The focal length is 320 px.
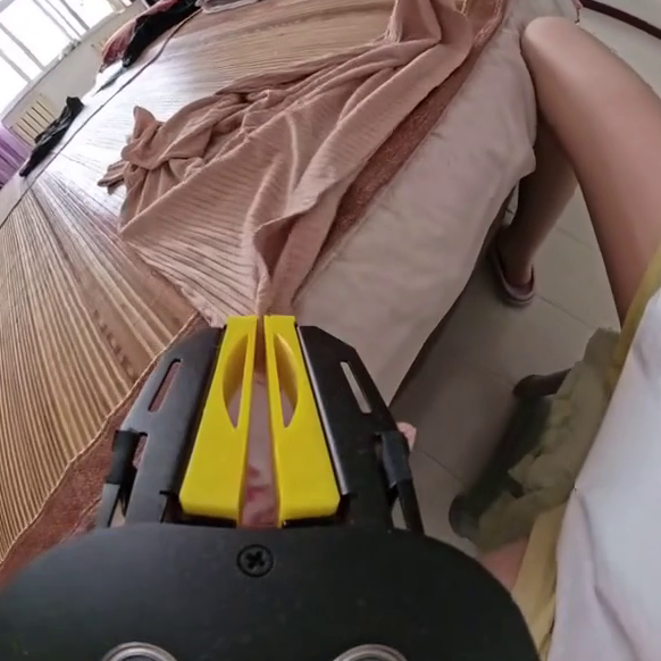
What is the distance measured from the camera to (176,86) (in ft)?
1.858

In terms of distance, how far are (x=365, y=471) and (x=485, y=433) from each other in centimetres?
82.2

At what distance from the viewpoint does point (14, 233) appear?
61.1 centimetres

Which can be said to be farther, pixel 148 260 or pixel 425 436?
pixel 425 436

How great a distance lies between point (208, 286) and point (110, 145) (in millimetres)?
621

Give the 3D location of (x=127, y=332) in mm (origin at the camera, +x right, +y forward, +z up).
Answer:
(-213, 294, -3)

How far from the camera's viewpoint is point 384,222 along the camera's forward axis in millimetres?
276

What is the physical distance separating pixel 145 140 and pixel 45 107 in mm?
4666

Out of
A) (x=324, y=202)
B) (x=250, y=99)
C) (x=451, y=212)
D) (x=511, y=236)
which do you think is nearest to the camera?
(x=324, y=202)

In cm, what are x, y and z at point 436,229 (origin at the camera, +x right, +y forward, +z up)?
(10.6, 30.1, 9.5)

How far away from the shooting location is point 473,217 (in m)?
0.334

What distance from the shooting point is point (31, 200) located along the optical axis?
2.176 feet

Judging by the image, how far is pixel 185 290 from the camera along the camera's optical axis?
28.7 cm

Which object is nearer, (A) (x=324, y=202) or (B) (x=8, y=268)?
(A) (x=324, y=202)

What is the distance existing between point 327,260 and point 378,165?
0.109 meters

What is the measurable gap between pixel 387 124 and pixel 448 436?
2.392 feet

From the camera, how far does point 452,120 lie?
296 mm

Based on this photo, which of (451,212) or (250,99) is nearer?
(451,212)

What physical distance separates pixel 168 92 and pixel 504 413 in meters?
1.146

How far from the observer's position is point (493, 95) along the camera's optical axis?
31.2 centimetres

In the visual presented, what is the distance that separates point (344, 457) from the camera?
76 millimetres

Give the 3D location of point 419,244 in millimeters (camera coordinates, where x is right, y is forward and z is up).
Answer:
(86, 294, 78)

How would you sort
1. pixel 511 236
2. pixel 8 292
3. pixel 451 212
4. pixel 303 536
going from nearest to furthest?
pixel 303 536 < pixel 451 212 < pixel 8 292 < pixel 511 236
